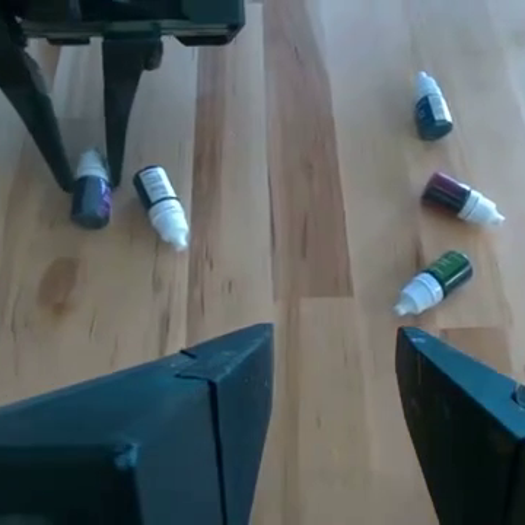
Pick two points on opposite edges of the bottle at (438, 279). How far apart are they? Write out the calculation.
Actual size ≈ 4.9 cm
Edges: (397, 312), (467, 258)
Apparent size = √((467 - 397)² + (312 - 258)²) = 88 px
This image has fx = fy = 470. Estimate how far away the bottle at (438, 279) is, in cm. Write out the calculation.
Depth = focal length × actual size / apparent size = 470 × 4.9 / 88 = 26.2 cm
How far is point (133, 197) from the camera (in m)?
0.267
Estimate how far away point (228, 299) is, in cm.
24.8
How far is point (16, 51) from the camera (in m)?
0.218
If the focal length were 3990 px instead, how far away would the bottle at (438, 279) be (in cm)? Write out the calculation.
Depth = focal length × actual size / apparent size = 3990 × 4.9 / 88 = 222.2 cm
